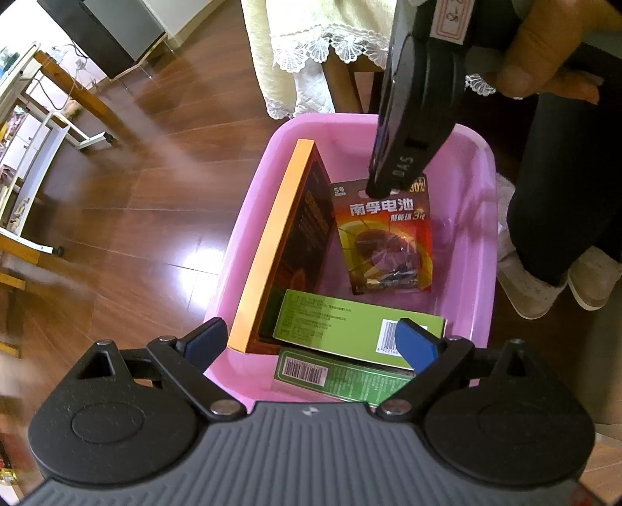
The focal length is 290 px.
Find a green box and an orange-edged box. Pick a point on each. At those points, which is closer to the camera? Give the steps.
Green box: pixel (357, 331), depth ≈ 19.4 cm
Orange-edged box: pixel (294, 239), depth ≈ 22.3 cm
Depths: 19.4 < 22.3
Answer: green box
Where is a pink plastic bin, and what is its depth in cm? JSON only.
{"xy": [461, 174], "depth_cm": 20.8}
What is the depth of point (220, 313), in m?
0.19
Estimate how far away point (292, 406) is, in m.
0.06
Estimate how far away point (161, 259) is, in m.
0.66
